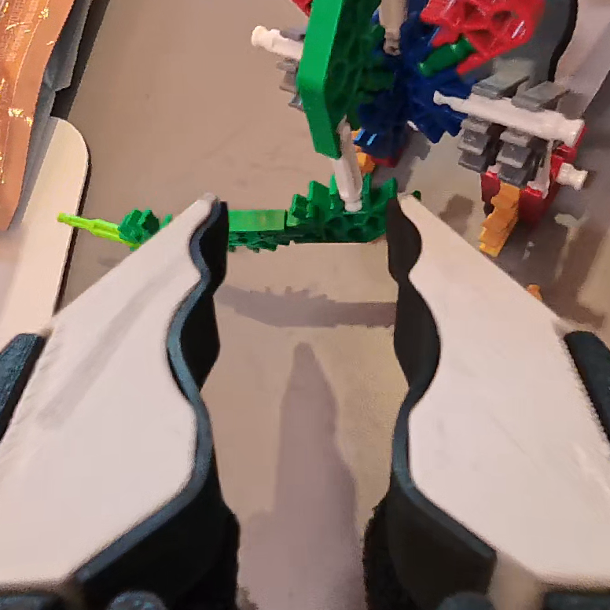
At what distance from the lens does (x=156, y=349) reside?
0.298 feet

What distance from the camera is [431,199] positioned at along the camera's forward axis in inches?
8.32

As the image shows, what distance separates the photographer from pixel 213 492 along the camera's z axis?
0.256ft

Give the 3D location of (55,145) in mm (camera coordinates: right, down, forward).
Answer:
(-104, -68, 262)

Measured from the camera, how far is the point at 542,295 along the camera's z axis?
19.1 cm

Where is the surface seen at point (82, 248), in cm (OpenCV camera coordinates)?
(-8.6, -2.3, 24.5)

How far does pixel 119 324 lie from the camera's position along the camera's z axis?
9.6cm

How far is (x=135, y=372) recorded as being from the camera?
0.088 meters

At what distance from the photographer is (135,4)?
0.281 m

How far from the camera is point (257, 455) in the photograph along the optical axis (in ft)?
0.658

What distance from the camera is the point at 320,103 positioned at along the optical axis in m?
0.119
